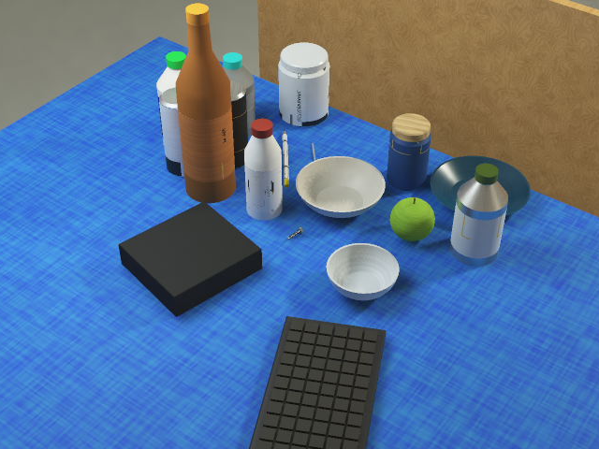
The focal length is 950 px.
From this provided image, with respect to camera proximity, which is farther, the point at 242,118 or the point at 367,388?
the point at 242,118

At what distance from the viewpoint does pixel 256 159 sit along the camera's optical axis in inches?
51.92

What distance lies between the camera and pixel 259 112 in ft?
5.241

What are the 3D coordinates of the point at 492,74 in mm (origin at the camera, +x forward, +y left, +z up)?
(1753, -359, 279)

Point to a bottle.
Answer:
(205,115)

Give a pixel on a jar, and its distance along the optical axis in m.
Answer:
(303,84), 1.504 m

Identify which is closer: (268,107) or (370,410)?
(370,410)

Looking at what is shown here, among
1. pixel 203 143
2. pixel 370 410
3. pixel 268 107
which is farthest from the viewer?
pixel 268 107

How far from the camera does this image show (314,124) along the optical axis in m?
1.560

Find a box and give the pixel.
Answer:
[190,257]

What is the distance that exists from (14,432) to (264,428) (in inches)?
11.41

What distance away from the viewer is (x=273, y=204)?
1.374 m

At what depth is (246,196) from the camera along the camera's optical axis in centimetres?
138.3

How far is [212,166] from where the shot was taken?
137.3 cm

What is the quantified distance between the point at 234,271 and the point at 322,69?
40.9 centimetres

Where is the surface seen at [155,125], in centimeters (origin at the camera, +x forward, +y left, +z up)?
(156.8, 23.7, 16.3)

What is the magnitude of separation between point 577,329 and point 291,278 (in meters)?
0.386

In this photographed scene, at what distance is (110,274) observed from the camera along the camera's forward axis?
4.274 ft

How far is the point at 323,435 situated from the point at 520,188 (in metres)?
0.543

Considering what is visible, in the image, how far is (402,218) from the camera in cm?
131.9
